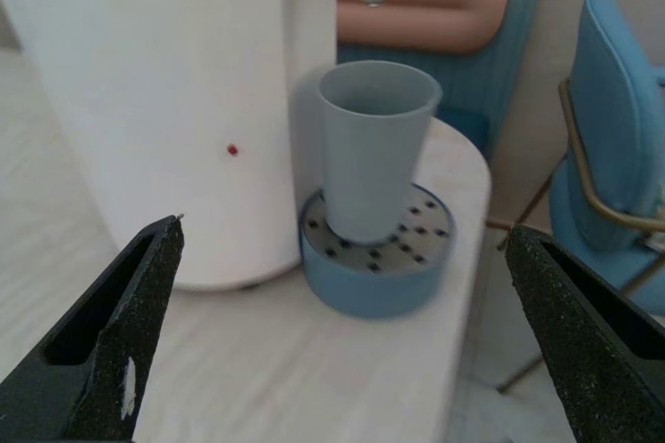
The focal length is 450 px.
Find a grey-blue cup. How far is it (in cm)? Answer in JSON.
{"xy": [373, 148], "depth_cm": 27.9}
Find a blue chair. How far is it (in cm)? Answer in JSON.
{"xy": [613, 147], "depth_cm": 63.7}
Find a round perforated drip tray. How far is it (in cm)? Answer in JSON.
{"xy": [375, 260], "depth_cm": 33.1}
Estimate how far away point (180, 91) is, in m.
0.255
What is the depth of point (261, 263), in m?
0.354
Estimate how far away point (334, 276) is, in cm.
33.5
